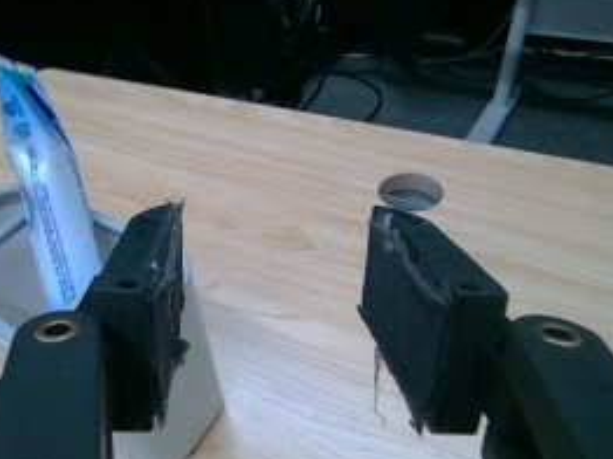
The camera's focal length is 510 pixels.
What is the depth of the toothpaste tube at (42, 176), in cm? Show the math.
Actual span ≈ 2.7 cm
Opposite edges: (20, 182), (76, 168)
Apparent span = √((76 - 20)² + (182 - 168)²) = 58 px
Distance from the camera = focal length × actual span / apparent span = 510 × 2.7 / 58 = 23.7 cm
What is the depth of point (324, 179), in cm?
43.3
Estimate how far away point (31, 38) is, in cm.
118.3
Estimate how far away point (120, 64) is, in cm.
147.8
